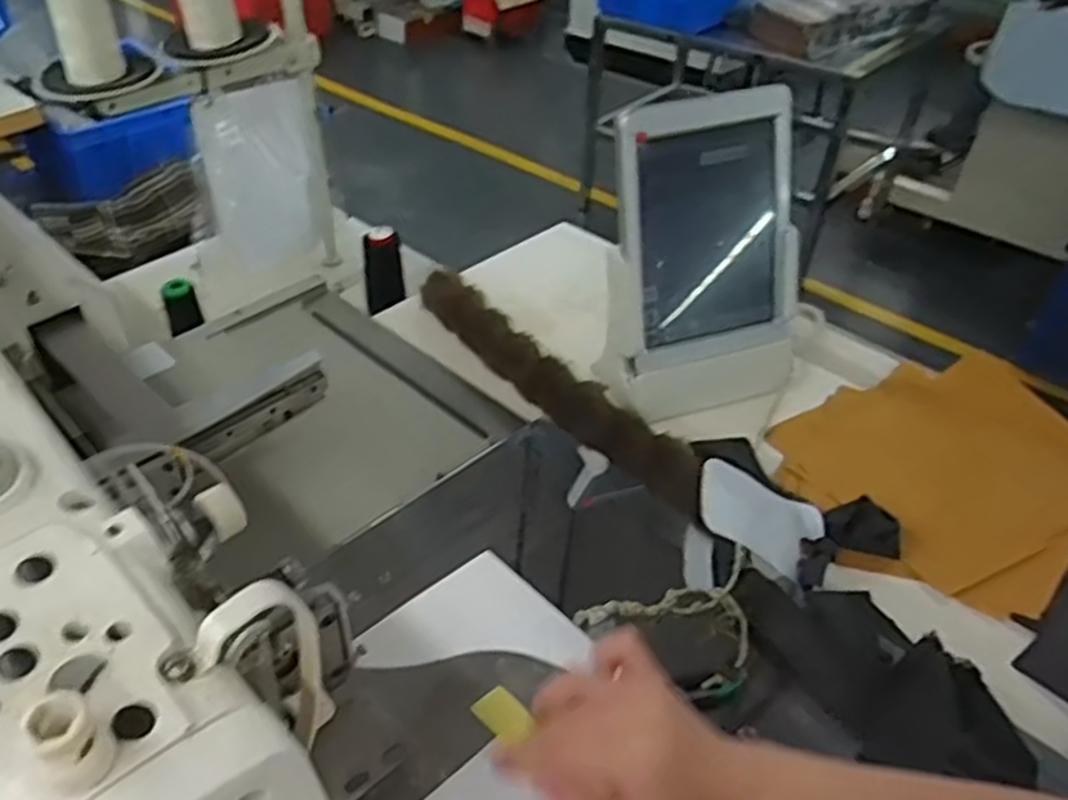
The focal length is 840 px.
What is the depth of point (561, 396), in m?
0.734
